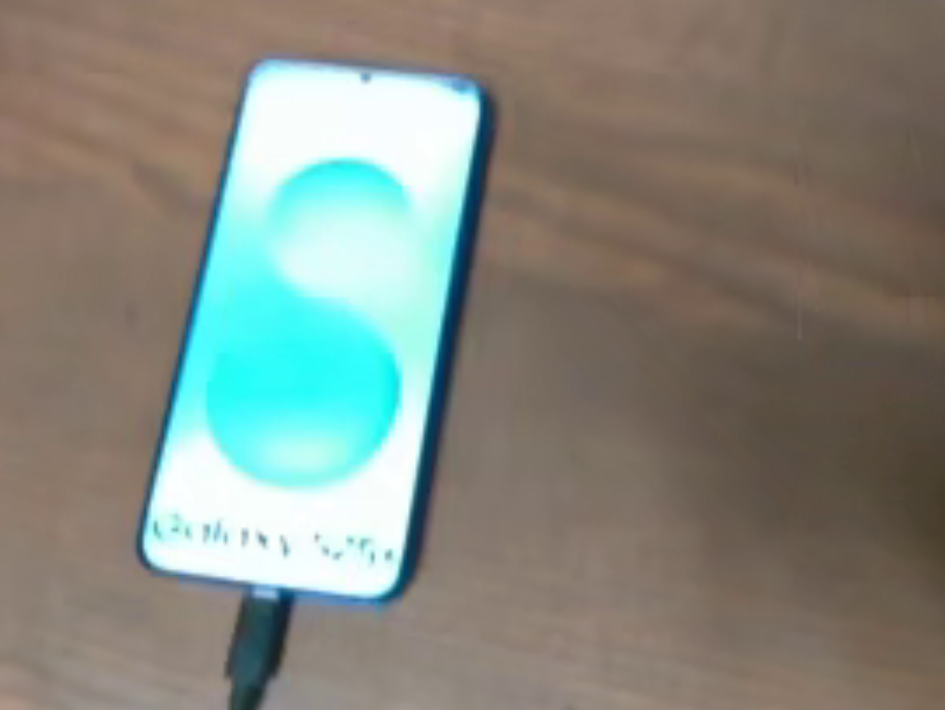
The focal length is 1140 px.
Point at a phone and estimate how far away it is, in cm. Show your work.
Pixel: (316, 344)
Opposite edges: (270, 585), (366, 69)
Apparent size = sqrt((366 - 270)^2 + (585 - 69)^2) = 525 px
Real size ≈ 15.9 cm
Distance = focal length * real size / apparent size = 1140 * 15.9 / 525 = 34.5 cm
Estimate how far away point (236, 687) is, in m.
0.304
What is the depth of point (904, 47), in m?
0.356
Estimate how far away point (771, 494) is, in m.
0.318
